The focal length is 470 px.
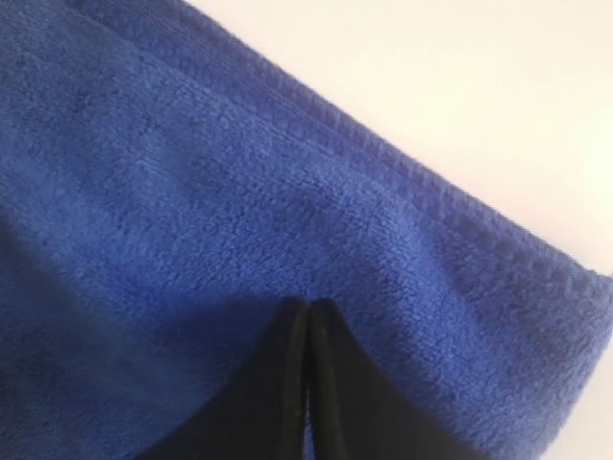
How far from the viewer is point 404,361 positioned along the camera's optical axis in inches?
4.85

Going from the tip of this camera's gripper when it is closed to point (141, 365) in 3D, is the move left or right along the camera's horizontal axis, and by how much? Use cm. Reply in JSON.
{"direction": "left", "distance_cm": 4.2}

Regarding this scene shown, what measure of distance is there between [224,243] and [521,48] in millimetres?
97

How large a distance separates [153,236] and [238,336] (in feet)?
0.114

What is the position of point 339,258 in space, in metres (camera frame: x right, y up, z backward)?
(0.009, -0.012, -0.125)

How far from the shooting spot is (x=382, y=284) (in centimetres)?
12.4

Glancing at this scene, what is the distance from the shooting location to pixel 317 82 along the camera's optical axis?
0.436 ft

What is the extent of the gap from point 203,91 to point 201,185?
26mm

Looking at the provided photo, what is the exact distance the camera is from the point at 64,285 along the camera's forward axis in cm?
12.3

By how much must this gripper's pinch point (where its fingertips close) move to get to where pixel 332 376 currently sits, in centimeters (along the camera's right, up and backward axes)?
(0.5, 0.4, 3.9)

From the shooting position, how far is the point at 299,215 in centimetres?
12.6

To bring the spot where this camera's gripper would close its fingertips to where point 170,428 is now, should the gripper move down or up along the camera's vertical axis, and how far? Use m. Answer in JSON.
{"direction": "down", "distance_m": 0.026}

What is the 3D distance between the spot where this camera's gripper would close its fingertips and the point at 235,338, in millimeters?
18

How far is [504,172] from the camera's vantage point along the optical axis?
0.133 metres

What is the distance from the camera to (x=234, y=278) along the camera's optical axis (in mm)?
125

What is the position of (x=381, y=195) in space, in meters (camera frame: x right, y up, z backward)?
(0.021, 0.004, -0.127)

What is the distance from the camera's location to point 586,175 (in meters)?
0.133

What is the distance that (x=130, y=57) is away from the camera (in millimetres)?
130

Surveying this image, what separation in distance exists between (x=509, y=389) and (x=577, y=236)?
0.047 metres

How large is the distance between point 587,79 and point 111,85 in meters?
0.131

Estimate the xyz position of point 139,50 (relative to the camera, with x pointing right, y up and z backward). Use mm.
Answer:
(-46, 44, -131)

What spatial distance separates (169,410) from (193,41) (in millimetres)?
100
